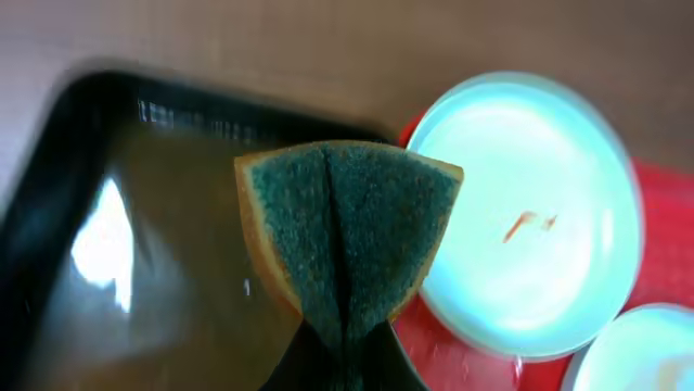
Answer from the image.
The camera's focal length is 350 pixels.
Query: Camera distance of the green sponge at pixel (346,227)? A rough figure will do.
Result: 8 cm
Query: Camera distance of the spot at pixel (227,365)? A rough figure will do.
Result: 19 cm
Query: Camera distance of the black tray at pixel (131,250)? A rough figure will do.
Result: 20 cm
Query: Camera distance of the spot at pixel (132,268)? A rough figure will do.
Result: 19 cm
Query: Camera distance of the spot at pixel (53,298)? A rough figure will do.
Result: 18 cm
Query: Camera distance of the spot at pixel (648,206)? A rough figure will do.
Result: 30 cm
